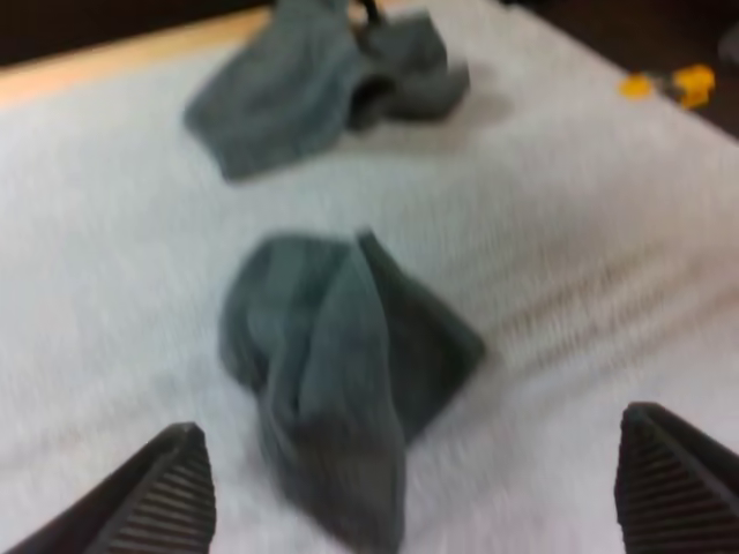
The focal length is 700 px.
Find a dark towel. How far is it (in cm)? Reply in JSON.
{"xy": [314, 77], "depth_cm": 67.3}
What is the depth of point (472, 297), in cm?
53.4
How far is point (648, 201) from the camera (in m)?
0.631
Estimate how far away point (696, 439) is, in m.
0.084
